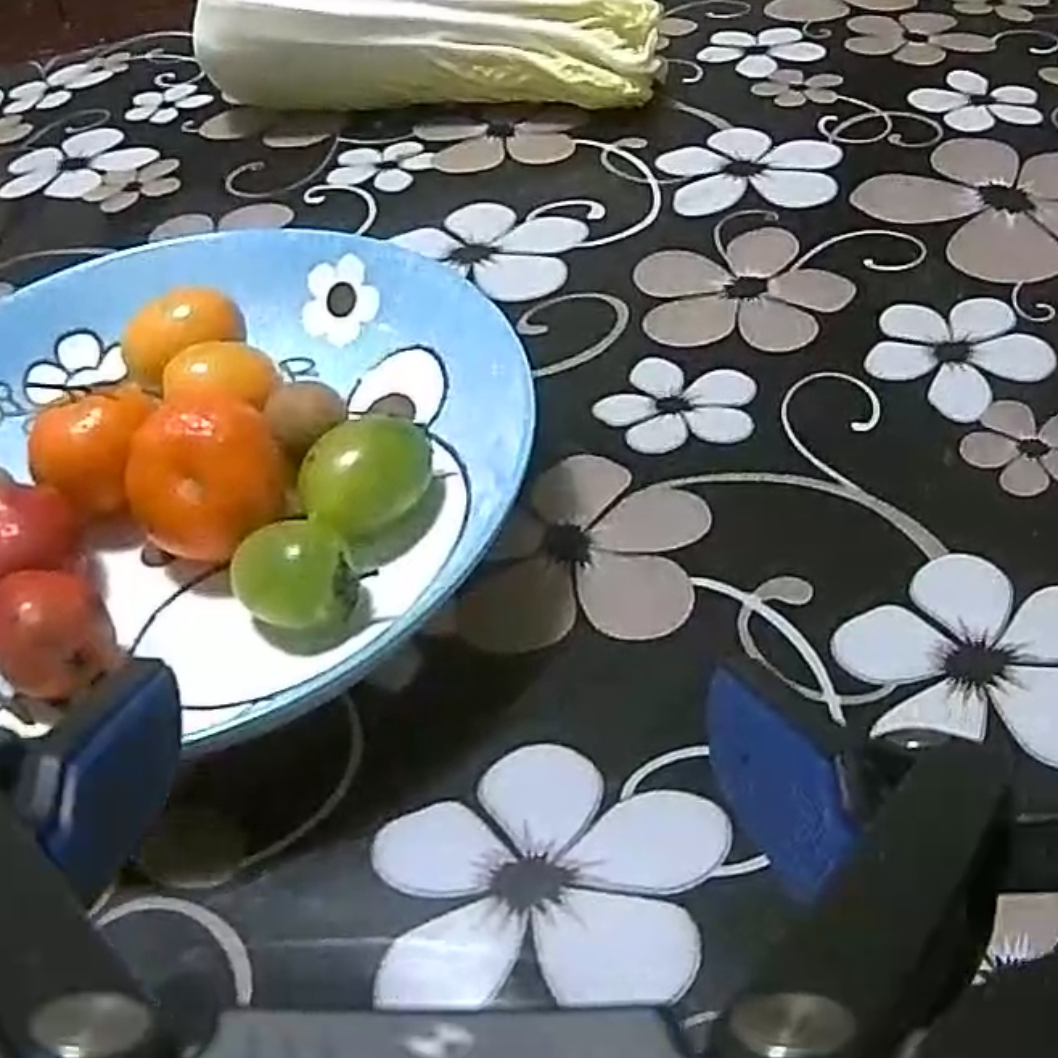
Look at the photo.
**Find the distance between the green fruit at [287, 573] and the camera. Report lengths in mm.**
267 millimeters

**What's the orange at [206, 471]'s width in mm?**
40 millimeters

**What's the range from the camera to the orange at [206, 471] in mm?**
282 millimeters

